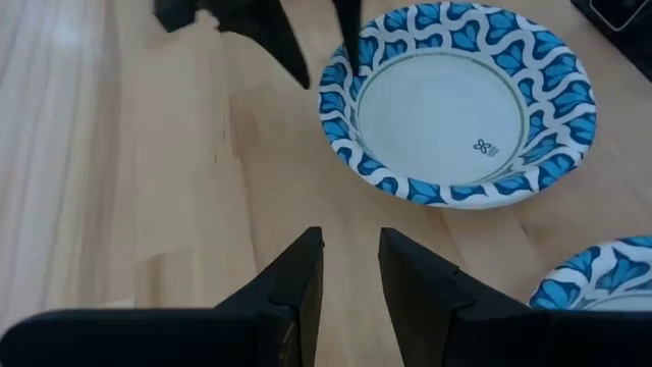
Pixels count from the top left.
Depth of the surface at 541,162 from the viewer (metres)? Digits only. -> 0.202
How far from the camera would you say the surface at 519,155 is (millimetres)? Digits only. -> 236
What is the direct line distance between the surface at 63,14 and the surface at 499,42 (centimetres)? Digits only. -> 51.3
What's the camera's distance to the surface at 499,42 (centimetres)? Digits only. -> 26.1
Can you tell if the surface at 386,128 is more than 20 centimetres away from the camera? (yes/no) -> Yes.
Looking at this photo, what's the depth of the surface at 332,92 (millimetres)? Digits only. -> 245
